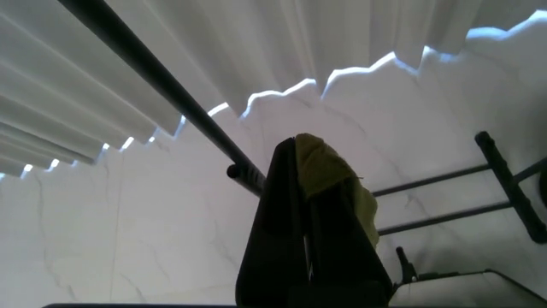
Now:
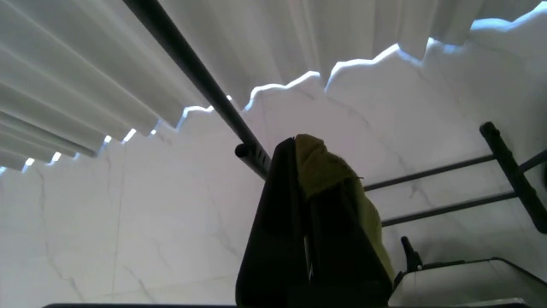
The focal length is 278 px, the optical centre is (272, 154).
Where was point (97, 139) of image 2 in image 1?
[94, 146]
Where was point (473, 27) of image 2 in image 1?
[468, 36]
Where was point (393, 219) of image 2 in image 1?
[388, 228]
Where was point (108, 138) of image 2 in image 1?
[106, 145]
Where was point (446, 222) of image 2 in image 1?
[441, 232]
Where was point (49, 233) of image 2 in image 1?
[48, 240]
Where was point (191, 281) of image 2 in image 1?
[188, 290]
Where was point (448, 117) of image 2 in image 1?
[444, 126]
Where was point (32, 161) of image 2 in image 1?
[31, 167]
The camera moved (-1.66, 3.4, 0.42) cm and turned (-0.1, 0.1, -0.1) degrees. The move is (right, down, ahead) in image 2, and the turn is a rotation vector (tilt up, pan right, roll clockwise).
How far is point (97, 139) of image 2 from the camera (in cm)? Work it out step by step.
In image 1: (94, 146)
Lens distortion: small
Without the rotation = (94, 146) rotated by (0.1, -0.1, 0.1) degrees = (93, 145)
Parallax in y = 145 - 139 = 6 px, too small to triangulate
Depth ≈ 149.3 cm
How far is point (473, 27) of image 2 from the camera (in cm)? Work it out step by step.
In image 1: (468, 36)
Lens distortion: small
Without the rotation = (468, 36) rotated by (0.1, -0.1, 0.1) degrees = (468, 36)
Parallax in y = 36 - 27 = 9 px, too small to triangulate
Depth ≈ 121.5 cm
